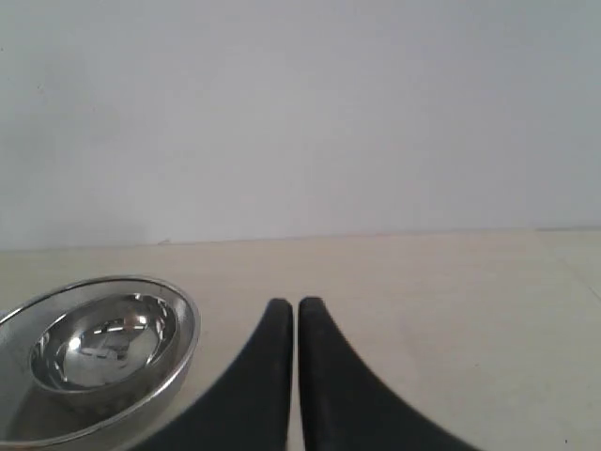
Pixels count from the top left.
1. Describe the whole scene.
A light wood-toned tabletop stretches back to a plain pale wall. Shiny silver bowl-shaped metalware sits at the left, and the dark gripper reaches in from the bottom edge. The rest of the surface is mostly empty.
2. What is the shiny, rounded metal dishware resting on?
It is resting on a light wood-toned tabletop.
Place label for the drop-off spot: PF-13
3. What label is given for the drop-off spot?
The drop-off spot is labelled PF-13.
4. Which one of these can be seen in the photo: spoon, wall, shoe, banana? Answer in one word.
Wall
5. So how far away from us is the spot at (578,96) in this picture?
63.7cm
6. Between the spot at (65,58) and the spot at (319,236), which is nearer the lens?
the spot at (65,58)
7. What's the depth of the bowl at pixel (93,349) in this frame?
47.6cm
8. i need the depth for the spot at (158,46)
60.9cm
